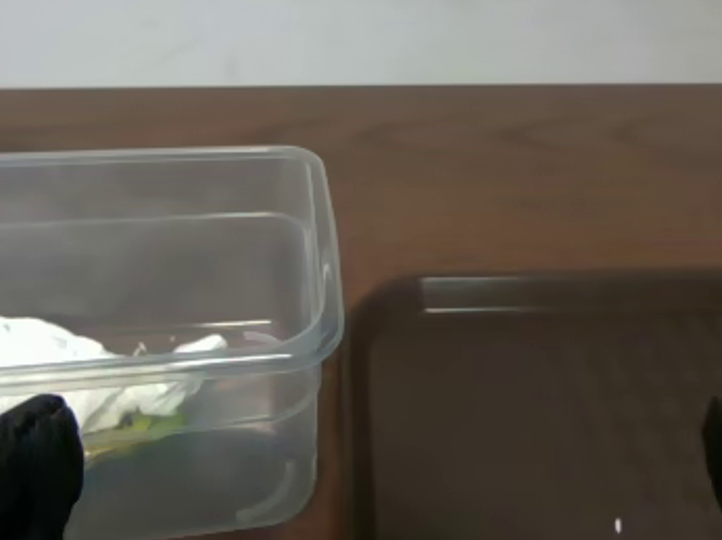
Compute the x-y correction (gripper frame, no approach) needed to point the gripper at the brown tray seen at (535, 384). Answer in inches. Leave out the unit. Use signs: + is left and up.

(-2.7, -5.9)

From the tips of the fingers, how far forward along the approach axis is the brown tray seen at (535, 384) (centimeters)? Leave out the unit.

17.5

